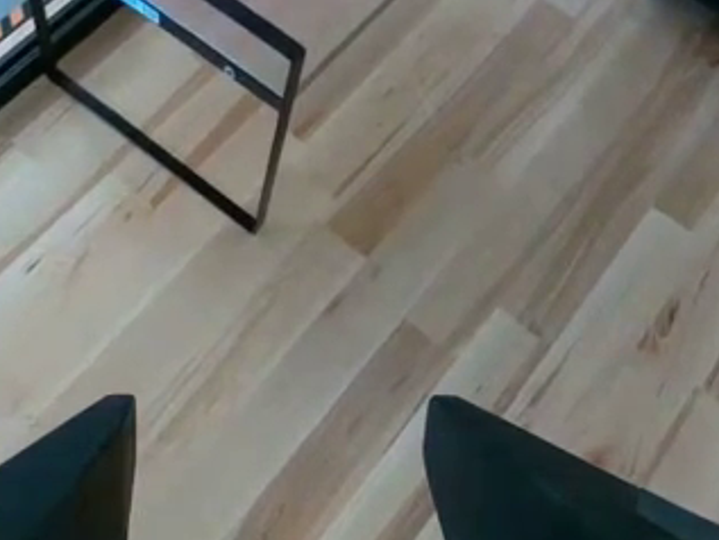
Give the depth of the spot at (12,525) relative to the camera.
61 millimetres

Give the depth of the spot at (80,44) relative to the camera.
541 millimetres

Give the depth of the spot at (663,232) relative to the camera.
580 millimetres

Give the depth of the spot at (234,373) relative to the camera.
466 millimetres

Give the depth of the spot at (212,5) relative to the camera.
356 millimetres

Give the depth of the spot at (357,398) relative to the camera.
478 millimetres

